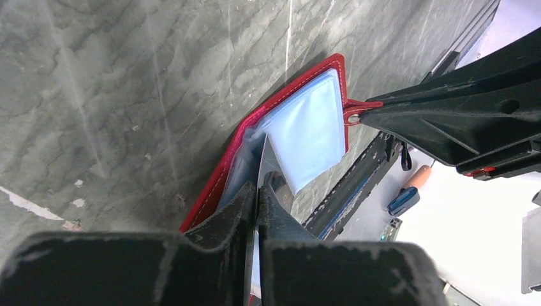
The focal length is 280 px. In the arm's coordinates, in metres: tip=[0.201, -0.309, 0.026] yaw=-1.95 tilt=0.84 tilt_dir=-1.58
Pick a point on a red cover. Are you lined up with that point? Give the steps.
Red cover: pixel (203, 208)
Where the gripper would land if lowered straight down: (243, 176)
Offset right in the picture ≈ -0.027 m
Offset up in the picture ≈ -0.007 m
Picture right, in the arm's axes = (cos(yaw), sin(yaw)) = (cos(-1.95), sin(-1.95)) = (-0.370, -0.929)
Picture up, in the arm's axes = (-sin(yaw), cos(yaw)) = (0.929, -0.370)
Move = offset right · picture right + offset up · picture up = -0.027 · (-0.370, -0.929) + (-0.007) · (0.929, -0.370) = (0.003, 0.028) m
Target = tip + move = (0.201, -0.309) + (0.003, 0.028) = (0.204, -0.281) m
Length of the move = √(0.003² + 0.028²) = 0.028 m
Lined up (within 0.02 m)? 0.028 ≥ 0.02, so no
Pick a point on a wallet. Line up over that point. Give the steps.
Wallet: pixel (305, 117)
Where the gripper would land if lowered straight down: (243, 176)
Offset right in the picture ≈ 0.049 m
Offset up in the picture ≈ 0.021 m
Picture right, in the arm's axes = (cos(yaw), sin(yaw)) = (cos(-1.95), sin(-1.95)) = (-0.370, -0.929)
Picture up, in the arm's axes = (-sin(yaw), cos(yaw)) = (0.929, -0.370)
Move = offset right · picture right + offset up · picture up = 0.049 · (-0.370, -0.929) + 0.021 · (0.929, -0.370) = (0.001, -0.053) m
Target = tip + move = (0.201, -0.309) + (0.001, -0.053) = (0.202, -0.362) m
Length of the move = √(0.001² + (-0.053)²) = 0.053 m
Already lined up (within 0.02 m)? 0.053 ≥ 0.02, so no
